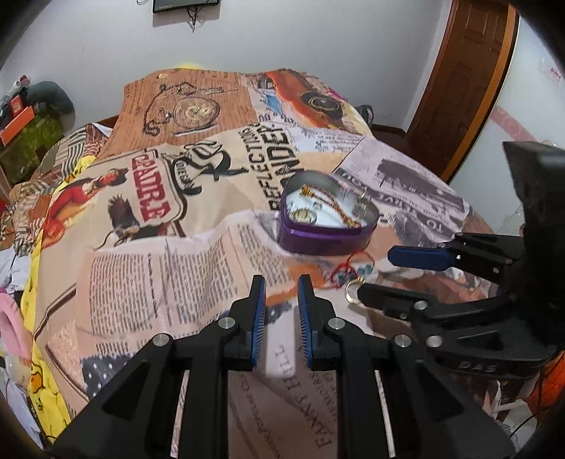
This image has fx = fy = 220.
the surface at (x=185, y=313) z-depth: 15.4 centimetres.
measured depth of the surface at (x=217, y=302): 14.9 centimetres.
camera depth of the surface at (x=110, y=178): 23.1 centimetres.
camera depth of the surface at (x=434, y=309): 8.6 centimetres.
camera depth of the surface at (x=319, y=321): 8.1 centimetres.
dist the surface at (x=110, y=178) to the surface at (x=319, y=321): 32.0 centimetres.
